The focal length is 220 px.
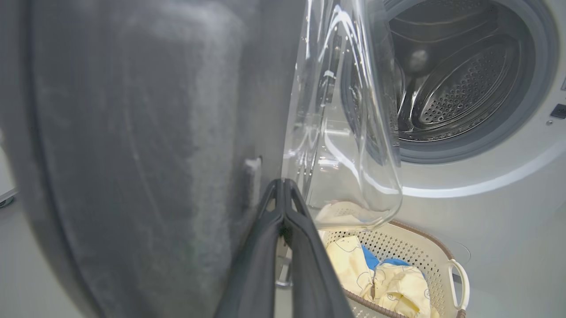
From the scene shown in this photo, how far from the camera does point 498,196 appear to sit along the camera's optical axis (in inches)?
16.12

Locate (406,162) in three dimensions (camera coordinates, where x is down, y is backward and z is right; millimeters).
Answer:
(20, -478, 275)

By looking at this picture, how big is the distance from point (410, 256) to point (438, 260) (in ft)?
0.225

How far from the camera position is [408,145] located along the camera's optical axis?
1.553 ft

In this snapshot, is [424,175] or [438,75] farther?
[438,75]

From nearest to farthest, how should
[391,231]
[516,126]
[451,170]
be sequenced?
[516,126], [451,170], [391,231]

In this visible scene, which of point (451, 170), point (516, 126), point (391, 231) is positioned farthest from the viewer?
point (391, 231)

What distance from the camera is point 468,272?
20.60 inches

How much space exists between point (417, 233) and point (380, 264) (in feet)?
0.434

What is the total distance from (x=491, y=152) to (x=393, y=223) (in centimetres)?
25.2

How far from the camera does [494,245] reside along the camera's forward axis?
460 mm

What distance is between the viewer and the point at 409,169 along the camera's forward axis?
484 mm

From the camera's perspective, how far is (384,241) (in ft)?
1.858

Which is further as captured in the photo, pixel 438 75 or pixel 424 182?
pixel 438 75

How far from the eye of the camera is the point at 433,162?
451mm

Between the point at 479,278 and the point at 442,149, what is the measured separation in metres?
0.374

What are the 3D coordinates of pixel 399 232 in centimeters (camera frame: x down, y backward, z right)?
(19.6, -53.7, 29.1)

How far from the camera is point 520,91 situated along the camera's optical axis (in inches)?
13.21

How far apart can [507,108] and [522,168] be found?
11.9cm

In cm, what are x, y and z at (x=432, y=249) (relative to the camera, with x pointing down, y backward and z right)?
(22.5, -49.9, 35.1)

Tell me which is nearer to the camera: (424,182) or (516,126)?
(516,126)

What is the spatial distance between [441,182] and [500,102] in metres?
0.185

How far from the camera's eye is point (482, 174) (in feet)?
1.375
